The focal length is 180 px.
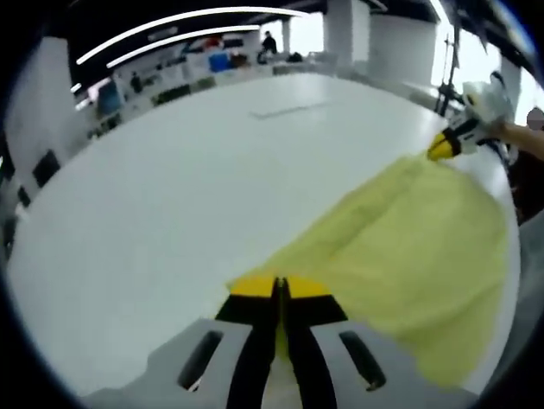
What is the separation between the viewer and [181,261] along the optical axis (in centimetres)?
14.4

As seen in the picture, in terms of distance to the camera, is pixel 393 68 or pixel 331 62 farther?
pixel 393 68

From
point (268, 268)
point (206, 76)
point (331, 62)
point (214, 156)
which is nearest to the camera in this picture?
point (268, 268)

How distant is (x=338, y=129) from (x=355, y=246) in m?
0.249

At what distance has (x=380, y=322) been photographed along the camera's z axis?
0.296 ft

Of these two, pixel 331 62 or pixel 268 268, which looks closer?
pixel 268 268

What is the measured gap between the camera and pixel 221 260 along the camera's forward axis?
14.5 cm

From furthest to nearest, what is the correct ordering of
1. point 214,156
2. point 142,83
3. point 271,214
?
point 142,83 → point 214,156 → point 271,214

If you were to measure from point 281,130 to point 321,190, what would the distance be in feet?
0.552

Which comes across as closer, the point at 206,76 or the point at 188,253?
the point at 188,253

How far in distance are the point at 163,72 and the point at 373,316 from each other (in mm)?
2365

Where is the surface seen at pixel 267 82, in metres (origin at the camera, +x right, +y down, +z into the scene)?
(-0.026, -0.553, 0.707)

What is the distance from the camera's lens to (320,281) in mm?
120

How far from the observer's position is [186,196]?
7.97 inches

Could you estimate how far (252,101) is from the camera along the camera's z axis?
46.4cm

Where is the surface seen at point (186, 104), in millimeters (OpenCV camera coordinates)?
(-321, -368, 559)

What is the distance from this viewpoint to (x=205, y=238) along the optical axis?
0.529 feet

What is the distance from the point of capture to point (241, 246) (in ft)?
0.503

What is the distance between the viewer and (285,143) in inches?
10.73

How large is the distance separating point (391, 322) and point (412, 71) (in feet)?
16.529

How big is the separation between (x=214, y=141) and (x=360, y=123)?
0.294m

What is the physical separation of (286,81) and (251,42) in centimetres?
498.8

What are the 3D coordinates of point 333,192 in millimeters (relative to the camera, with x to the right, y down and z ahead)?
(67, -13, 191)
